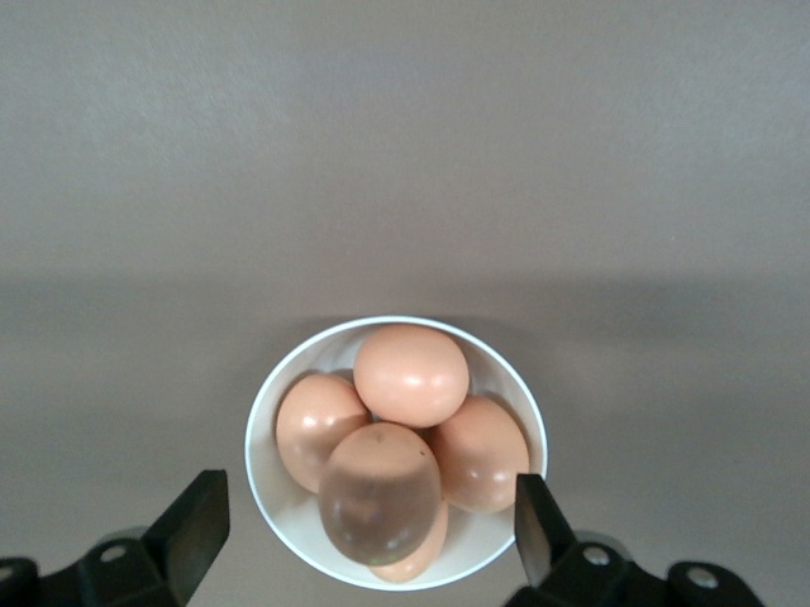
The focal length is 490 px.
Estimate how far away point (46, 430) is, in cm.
24.0
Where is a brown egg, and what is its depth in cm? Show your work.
Pixel: (322, 410)
Opposite edges: (285, 464), (348, 382)
Apparent size = sqrt((348 - 285)^2 + (464 - 382)^2) = 103 px
Physical size: about 4.2 cm
Distance = focal length * physical size / apparent size = 490 * 4.2 / 103 = 20.0 cm
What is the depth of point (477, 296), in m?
0.221
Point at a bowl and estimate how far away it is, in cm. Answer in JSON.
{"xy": [479, 538], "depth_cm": 20.3}
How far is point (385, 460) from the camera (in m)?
0.168
